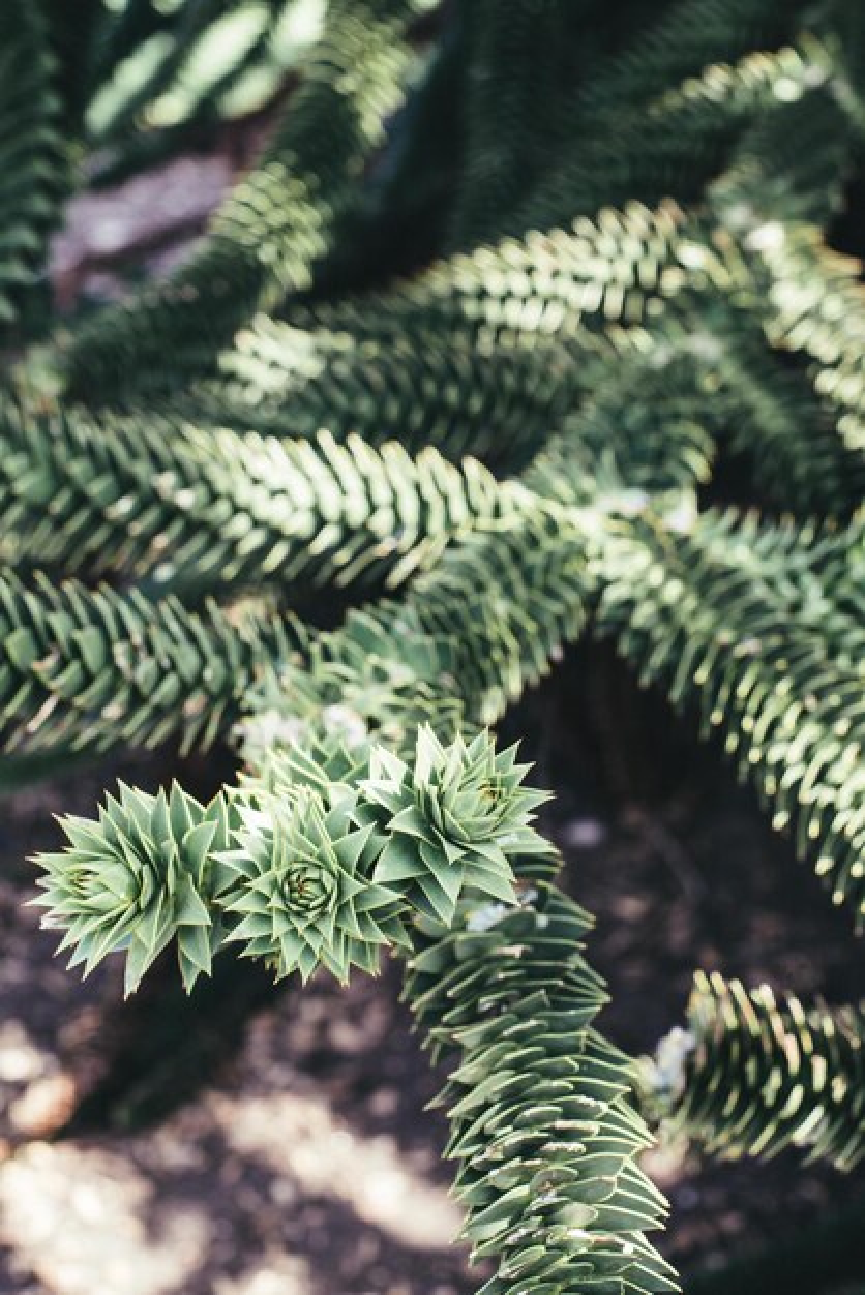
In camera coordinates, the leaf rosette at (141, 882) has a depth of 52.0 cm.
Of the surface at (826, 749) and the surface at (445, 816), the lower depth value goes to the surface at (445, 816).
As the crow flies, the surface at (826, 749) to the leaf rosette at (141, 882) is 27.0 cm.
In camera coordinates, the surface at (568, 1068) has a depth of 56.2 cm.
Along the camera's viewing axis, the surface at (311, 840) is 52.4 cm out.
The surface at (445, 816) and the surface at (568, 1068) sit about 10.3 cm from each other.
